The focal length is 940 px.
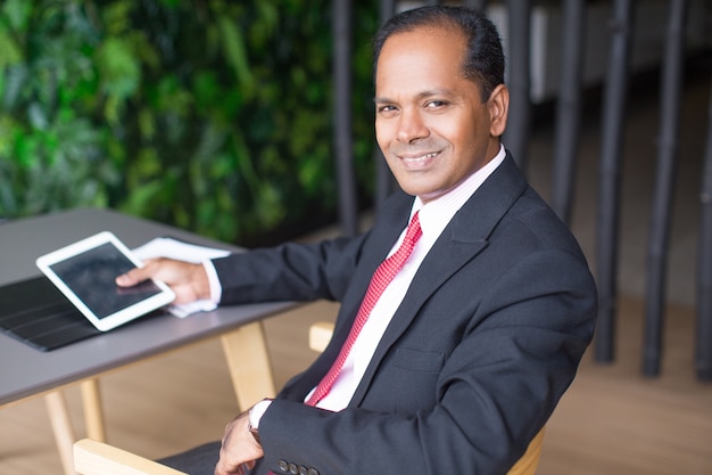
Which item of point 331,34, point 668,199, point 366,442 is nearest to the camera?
point 366,442

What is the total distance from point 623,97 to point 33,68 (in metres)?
2.20

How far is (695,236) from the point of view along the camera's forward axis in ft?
16.5

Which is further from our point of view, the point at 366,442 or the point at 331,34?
the point at 331,34

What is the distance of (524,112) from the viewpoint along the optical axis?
3330mm

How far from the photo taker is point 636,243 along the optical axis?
4898 millimetres

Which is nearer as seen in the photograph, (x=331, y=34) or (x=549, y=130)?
(x=331, y=34)

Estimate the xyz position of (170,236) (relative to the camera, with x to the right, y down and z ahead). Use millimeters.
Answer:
(-426, -3, 2162)

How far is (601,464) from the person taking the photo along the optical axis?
2771 millimetres

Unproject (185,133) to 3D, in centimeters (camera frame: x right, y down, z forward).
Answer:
(-75, -46, 417)

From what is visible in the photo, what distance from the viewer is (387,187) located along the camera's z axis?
12.2 ft

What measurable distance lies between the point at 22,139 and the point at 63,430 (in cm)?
161

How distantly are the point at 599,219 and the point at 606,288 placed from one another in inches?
9.8

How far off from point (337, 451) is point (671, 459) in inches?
71.2

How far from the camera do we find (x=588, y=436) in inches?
116

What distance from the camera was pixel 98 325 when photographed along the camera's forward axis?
65.8 inches

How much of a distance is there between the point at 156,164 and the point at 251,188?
66 centimetres

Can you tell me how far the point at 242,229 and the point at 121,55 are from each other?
1.20 metres

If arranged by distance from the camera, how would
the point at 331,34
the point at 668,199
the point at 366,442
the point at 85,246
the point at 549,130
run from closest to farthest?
the point at 366,442 < the point at 85,246 < the point at 668,199 < the point at 331,34 < the point at 549,130

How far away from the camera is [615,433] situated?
2.96m

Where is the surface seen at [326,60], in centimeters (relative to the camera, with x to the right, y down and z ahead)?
(-15, -92, 492)

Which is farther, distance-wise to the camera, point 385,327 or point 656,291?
point 656,291

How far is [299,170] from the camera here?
192 inches
